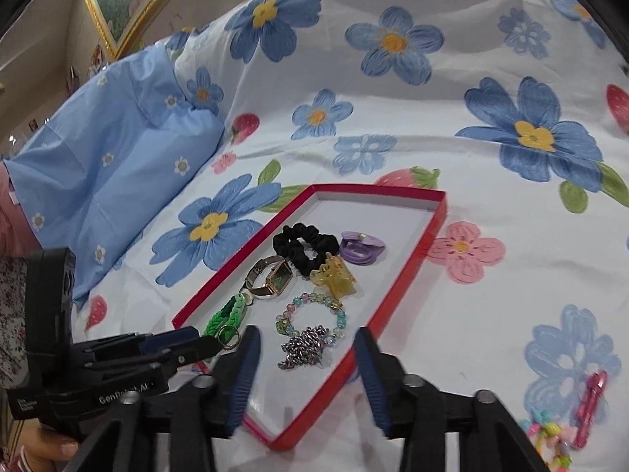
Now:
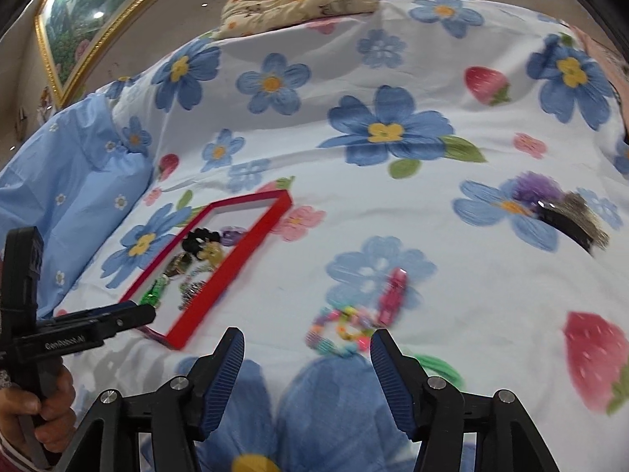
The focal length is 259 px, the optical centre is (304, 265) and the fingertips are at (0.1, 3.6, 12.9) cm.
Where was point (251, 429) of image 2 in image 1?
out of view
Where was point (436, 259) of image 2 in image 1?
[621, 355]
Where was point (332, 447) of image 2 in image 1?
out of view
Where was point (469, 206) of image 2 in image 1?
out of view
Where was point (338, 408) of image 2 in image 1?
out of view
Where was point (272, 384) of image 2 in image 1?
out of view
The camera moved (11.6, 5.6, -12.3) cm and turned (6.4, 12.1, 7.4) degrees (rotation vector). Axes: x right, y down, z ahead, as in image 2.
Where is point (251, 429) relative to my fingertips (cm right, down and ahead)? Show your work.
Match in image 1: out of view, so can't triangulate
Depth ≈ 16.4 cm
Right of the camera ≈ -4.1 cm
Down from the camera ≈ 12.4 cm
Offset = (right, down, depth) - fingertips = (-4.1, 12.4, 16.4) - (0.1, 3.6, 12.9) = (-4.2, 8.8, 3.5) cm
Between the fingers? no
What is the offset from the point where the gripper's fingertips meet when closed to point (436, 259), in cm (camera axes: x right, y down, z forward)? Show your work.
Match in image 1: (621, 355)
Lens distortion: too large to triangulate
Depth ≈ 23.8 cm
Right of the camera ≈ 13.3 cm
Down from the camera ≈ -0.7 cm
Offset = (right, down, depth) - fingertips = (13.3, -0.7, 23.8) - (0.1, 3.6, 12.9) = (13.2, -4.3, 10.9) cm
Between the fingers? no
